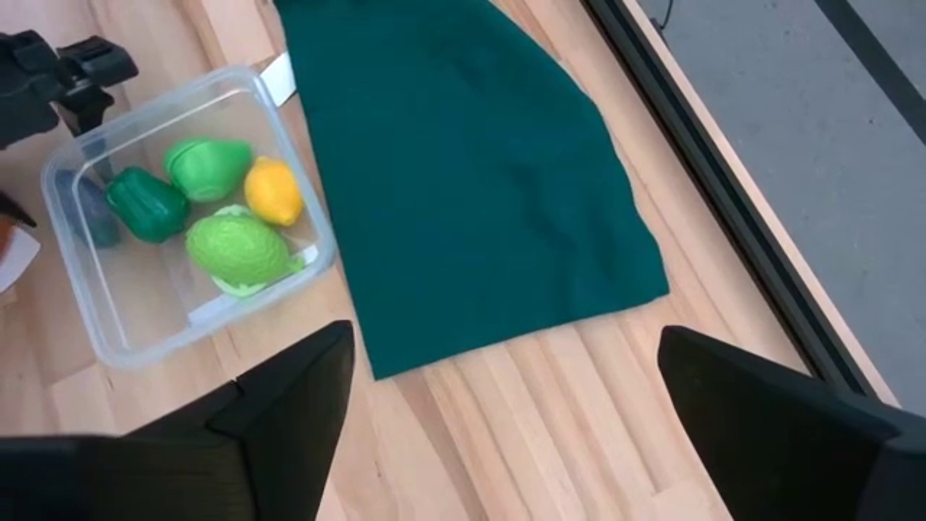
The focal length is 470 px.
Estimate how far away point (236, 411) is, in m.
0.065
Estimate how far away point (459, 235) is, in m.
0.363
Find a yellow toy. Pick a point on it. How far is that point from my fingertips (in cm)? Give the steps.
Where the fingertips would meet: at (504, 343), depth ~ 10.9 cm
Yellow toy: at (272, 191), depth ~ 34.0 cm
Forward = object depth - fingertip depth = 34.0 - 10.9 = 23.1 cm
Right of the fingertips ~ -14.5 cm
Down from the fingertips ~ -7.0 cm
Distance = sqrt(forward**2 + right**2 + down**2) = sqrt(23.1**2 + (-14.5)**2 + (-7.0)**2) = 28.2 cm
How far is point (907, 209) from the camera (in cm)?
117.5
